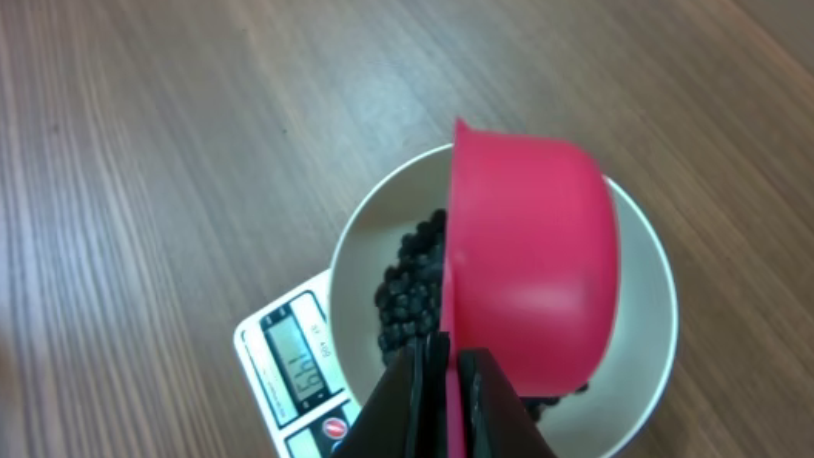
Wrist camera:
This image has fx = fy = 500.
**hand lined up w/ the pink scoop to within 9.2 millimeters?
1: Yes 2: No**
2

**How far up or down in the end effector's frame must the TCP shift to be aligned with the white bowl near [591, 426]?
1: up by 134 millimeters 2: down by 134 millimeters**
2

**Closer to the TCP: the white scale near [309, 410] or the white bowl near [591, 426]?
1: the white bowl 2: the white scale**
1

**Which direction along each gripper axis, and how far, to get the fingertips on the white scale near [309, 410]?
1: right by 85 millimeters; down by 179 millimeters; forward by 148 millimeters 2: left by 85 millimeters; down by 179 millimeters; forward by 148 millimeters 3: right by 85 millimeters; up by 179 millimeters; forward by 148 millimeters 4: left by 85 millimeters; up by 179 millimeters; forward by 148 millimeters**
2

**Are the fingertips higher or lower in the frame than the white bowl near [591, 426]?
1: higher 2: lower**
1

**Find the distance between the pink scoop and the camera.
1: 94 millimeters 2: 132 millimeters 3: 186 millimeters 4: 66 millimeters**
2

